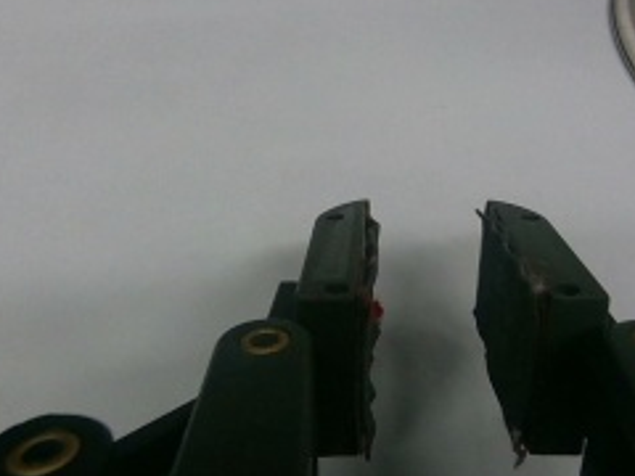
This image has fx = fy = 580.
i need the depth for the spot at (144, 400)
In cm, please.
About 11.1 cm.
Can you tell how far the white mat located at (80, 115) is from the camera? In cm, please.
Looks like 15.3 cm.
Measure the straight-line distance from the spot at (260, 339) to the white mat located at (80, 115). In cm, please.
About 11.2 cm apart.
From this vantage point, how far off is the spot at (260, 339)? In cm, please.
That's 6.4 cm.
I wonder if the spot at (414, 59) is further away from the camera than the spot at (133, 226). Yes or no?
Yes
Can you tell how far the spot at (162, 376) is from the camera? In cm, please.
I'd estimate 11.3 cm.
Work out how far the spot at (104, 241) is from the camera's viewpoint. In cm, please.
The depth is 13.1 cm.
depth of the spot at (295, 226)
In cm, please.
It's roughly 13.0 cm from the lens.
